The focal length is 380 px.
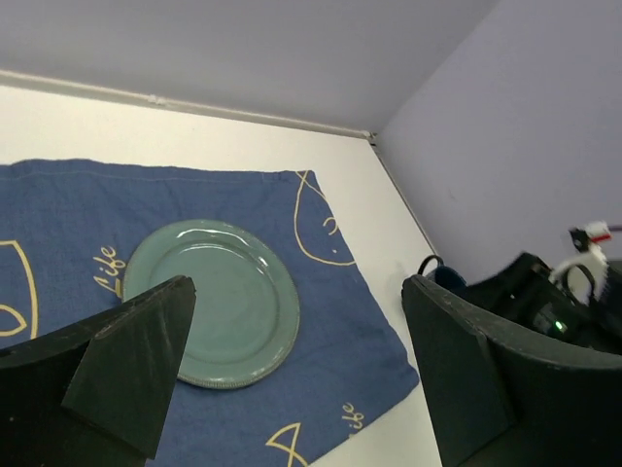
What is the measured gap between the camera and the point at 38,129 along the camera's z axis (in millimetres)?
466

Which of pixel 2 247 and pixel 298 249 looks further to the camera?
pixel 298 249

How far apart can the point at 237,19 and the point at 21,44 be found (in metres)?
0.282

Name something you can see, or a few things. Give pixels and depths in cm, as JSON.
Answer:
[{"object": "plate", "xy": [209, 302], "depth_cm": 45.9}]

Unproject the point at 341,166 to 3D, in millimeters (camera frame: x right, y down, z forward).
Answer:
(59, -152, 800)

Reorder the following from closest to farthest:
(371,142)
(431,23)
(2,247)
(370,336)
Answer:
(2,247)
(370,336)
(431,23)
(371,142)

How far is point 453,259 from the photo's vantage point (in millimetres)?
834

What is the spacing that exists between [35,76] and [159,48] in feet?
0.556

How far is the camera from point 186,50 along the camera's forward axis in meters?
0.572

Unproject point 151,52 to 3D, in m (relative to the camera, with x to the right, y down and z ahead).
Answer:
(-0.239, -0.275, 0.553)

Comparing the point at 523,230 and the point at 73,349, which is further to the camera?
the point at 523,230

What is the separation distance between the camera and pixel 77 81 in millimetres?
546

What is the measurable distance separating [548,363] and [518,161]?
0.768m

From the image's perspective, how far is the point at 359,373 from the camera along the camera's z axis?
528mm

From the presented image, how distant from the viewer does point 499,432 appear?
76mm

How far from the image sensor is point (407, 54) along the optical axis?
2.521ft

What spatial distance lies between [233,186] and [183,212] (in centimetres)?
10.6

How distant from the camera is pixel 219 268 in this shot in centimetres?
49.2
